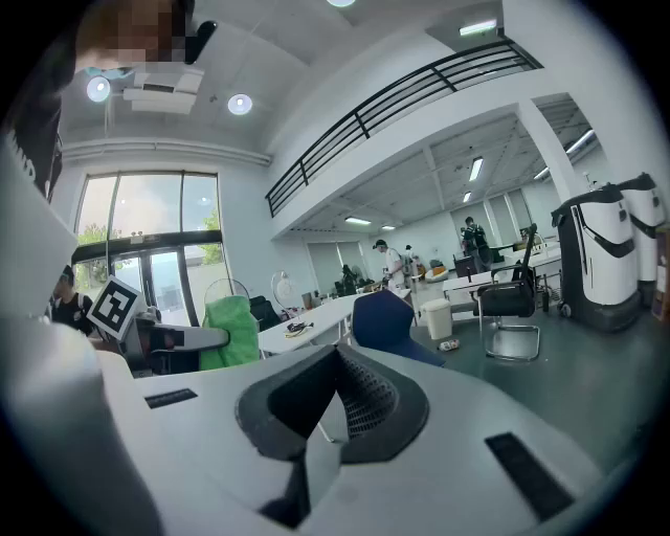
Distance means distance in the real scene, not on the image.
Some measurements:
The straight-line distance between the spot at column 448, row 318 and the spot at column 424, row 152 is 2.56 metres.
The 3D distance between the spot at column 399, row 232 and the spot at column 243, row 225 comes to 5.81 metres.
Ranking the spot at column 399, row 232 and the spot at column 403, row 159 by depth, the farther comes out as the spot at column 399, row 232.
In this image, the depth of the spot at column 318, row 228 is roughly 5.29 metres.
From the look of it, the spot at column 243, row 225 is 3.64 metres from the camera.
